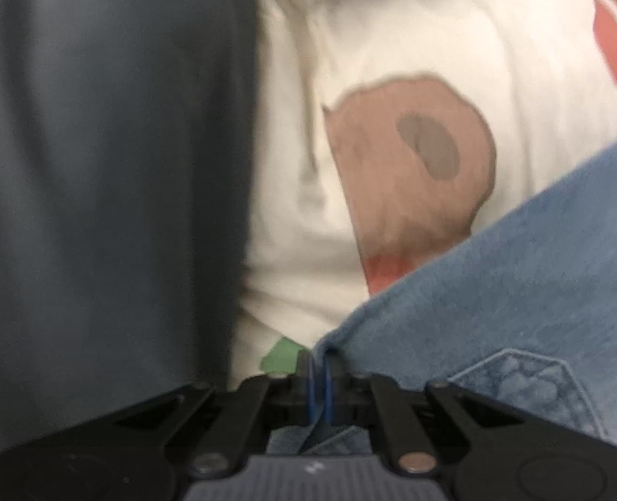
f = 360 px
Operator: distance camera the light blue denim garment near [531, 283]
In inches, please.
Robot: Looking through the camera, the light blue denim garment near [531, 283] is about 5 in away.
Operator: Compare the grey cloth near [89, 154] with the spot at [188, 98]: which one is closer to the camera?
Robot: Comparing how far the grey cloth near [89, 154] and the spot at [188, 98] are from the camera, the nearer is the grey cloth near [89, 154].
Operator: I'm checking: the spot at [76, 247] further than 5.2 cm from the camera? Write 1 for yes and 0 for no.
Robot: 1
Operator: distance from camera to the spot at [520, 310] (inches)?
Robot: Relative to the camera, the spot at [520, 310] sits at a depth of 5 in.
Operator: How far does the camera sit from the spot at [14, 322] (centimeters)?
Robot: The range from the camera to the spot at [14, 322] is 8 cm.
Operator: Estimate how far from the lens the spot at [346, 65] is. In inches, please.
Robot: The spot at [346, 65] sits 7 in from the camera.
